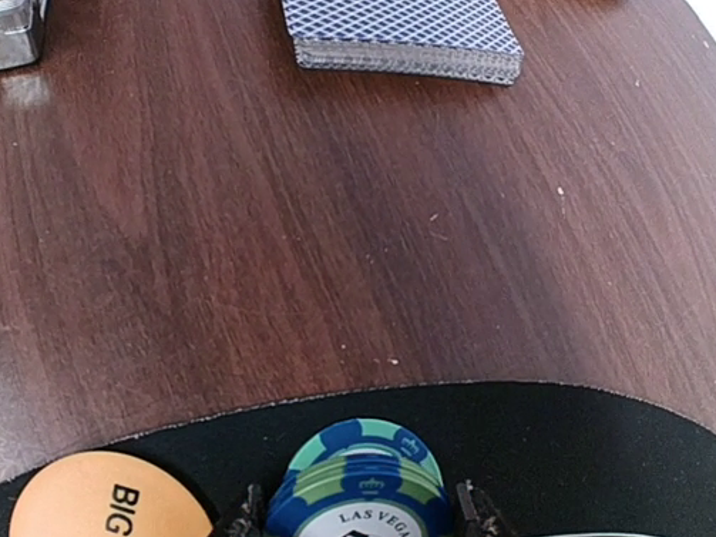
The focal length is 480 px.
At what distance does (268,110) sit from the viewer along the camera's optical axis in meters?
0.136

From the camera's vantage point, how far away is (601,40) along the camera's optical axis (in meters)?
0.212

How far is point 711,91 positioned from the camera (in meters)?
0.245

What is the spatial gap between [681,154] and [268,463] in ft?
0.759

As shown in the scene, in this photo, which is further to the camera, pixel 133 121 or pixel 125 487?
pixel 133 121

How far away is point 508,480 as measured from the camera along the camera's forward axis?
0.118 metres

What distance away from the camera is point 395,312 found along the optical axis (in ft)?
0.418

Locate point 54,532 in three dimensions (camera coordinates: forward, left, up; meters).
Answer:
(0.079, 0.065, -0.057)

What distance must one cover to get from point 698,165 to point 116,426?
0.270m

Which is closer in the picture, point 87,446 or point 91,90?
point 87,446

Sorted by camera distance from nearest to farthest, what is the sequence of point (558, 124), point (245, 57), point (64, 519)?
point (64, 519) < point (245, 57) < point (558, 124)

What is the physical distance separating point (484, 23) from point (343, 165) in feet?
0.265

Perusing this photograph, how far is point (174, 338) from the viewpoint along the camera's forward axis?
108mm

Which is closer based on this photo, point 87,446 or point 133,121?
point 87,446

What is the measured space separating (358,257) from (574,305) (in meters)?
0.074

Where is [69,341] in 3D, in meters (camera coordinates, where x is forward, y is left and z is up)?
(0.100, 0.068, -0.018)

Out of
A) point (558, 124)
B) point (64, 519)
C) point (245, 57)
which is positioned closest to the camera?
point (64, 519)

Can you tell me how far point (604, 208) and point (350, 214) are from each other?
0.102m

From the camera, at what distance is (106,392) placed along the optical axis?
0.099 metres

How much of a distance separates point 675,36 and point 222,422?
350 mm

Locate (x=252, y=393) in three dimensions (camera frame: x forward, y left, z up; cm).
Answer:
(11.0, 2.5, -3.0)

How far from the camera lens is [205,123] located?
0.129m

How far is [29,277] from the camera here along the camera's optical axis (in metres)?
0.101
